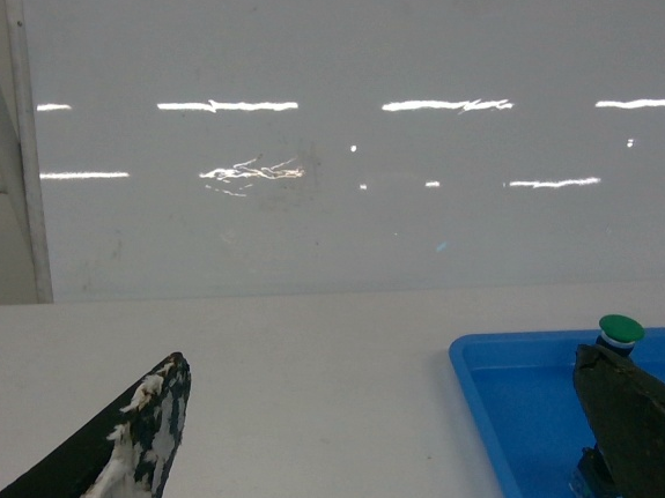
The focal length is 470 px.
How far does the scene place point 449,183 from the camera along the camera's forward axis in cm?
63.2

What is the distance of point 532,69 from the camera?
0.611 meters

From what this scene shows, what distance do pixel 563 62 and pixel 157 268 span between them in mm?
605

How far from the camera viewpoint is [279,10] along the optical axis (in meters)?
0.575

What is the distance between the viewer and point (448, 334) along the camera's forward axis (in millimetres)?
529

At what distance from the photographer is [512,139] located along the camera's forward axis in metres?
0.628

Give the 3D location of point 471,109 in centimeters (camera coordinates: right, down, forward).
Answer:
(18.3, -18.4, 61.6)

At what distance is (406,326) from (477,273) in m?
0.174

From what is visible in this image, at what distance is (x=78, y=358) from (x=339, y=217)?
13.79 inches

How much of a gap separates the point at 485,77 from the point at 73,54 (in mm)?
511

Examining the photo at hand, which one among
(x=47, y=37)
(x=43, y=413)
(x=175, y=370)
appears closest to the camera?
(x=175, y=370)

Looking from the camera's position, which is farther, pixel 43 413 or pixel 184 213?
pixel 184 213

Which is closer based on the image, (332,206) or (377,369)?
(377,369)

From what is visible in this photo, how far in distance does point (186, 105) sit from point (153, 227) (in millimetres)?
163

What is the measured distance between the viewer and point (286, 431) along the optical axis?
419 mm

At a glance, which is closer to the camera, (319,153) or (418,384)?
(418,384)

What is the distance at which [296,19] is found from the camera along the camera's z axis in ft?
1.897

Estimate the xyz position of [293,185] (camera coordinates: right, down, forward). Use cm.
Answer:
(-5.1, -8.3, 62.2)

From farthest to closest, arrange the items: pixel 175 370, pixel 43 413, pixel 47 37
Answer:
pixel 47 37
pixel 43 413
pixel 175 370

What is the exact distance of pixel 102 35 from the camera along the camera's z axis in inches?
22.58

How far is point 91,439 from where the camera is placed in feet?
0.234

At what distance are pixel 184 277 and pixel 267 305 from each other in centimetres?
13.4

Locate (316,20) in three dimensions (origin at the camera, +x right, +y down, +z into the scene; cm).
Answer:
(-1.9, -28.0, 58.0)
